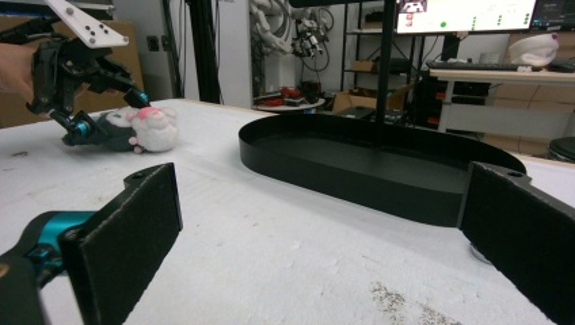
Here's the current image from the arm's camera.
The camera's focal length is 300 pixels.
camera depth of the spot at (x=368, y=114) = 1.8 meters.
closer to camera (the lit monitor near (x=468, y=14) vs the desk near (x=501, y=76)) = The desk.
the spot at (x=121, y=111) camera depth = 0.4 meters.
the desk near (x=501, y=76) ↔ the lit monitor near (x=468, y=14) distance = 0.4 meters.
the spot at (x=121, y=111) to the spot at (x=181, y=54) straight line = 1.2 meters.
distance from the spot at (x=368, y=114) to the spot at (x=411, y=53) = 1.3 meters.
d(the spot at (x=541, y=123), the spot at (x=244, y=103)) = 2.2 meters.
